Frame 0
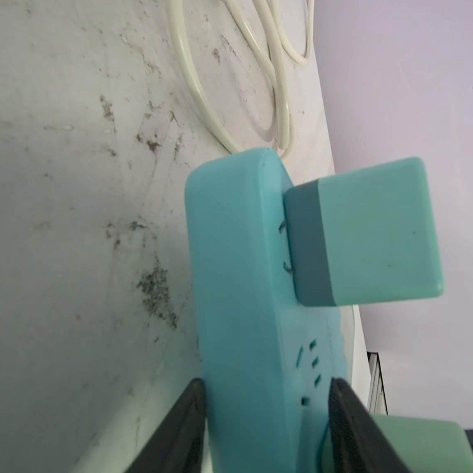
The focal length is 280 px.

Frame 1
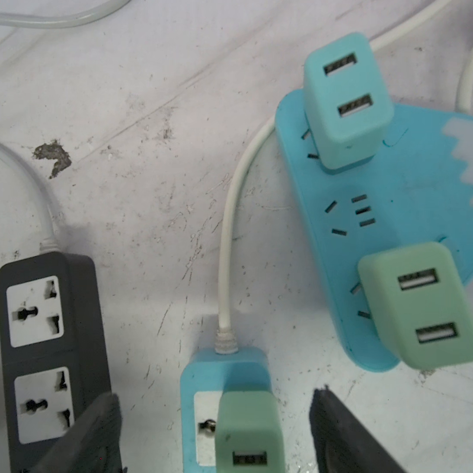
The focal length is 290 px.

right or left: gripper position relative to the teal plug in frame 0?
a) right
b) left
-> b)
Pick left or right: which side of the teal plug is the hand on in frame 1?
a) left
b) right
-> a)
